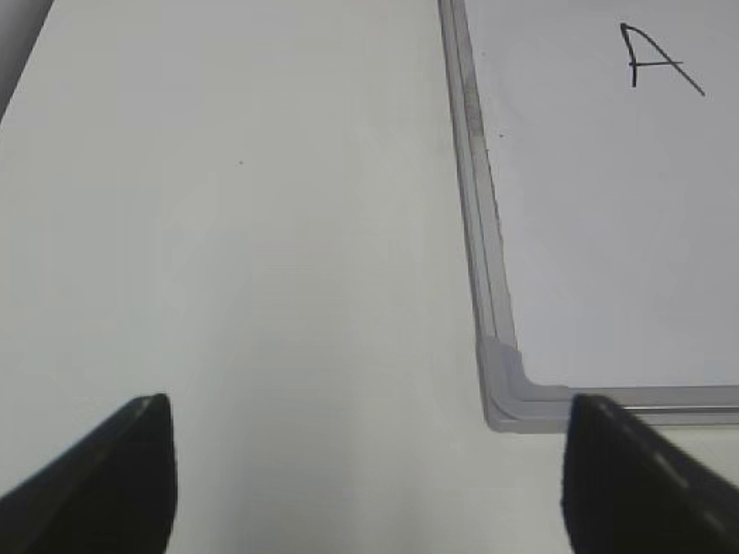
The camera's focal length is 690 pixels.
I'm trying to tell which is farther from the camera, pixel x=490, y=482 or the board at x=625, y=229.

The board at x=625, y=229

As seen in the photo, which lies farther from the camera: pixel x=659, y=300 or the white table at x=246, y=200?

The white table at x=246, y=200

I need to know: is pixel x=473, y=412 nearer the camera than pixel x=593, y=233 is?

Yes

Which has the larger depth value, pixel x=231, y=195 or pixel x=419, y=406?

Pixel x=231, y=195

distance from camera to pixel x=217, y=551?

33.5 centimetres

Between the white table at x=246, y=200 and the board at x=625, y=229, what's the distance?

24.1 centimetres

